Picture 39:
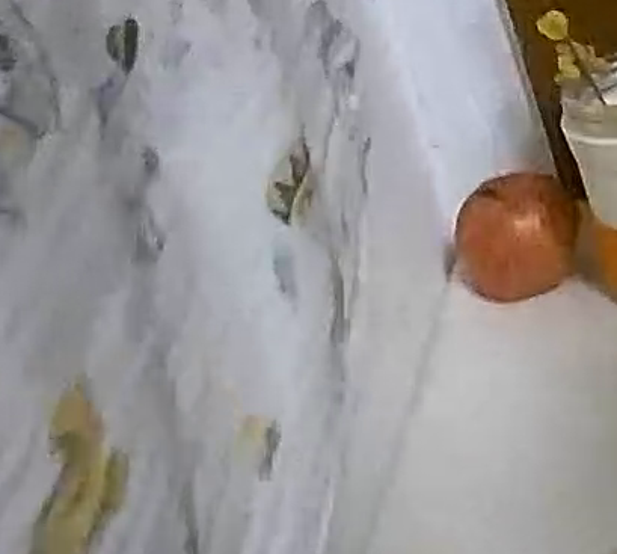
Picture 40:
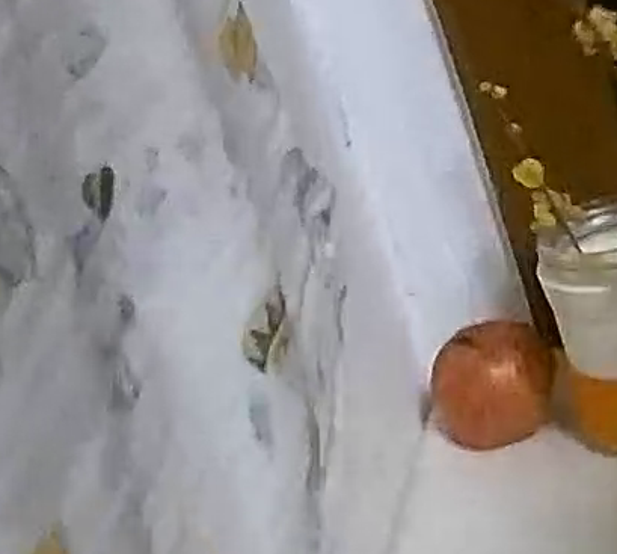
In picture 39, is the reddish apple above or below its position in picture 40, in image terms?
above

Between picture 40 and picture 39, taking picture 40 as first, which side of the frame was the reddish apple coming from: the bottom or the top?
the bottom

